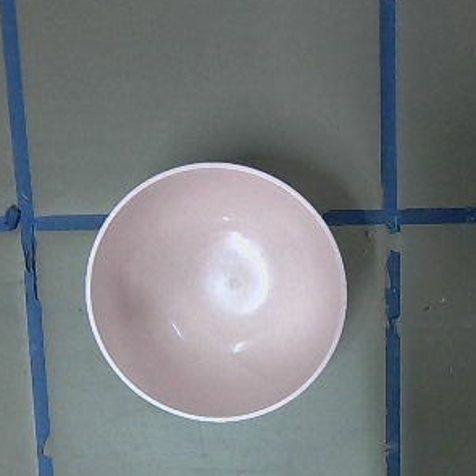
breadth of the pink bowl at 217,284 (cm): 15
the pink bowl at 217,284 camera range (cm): 49
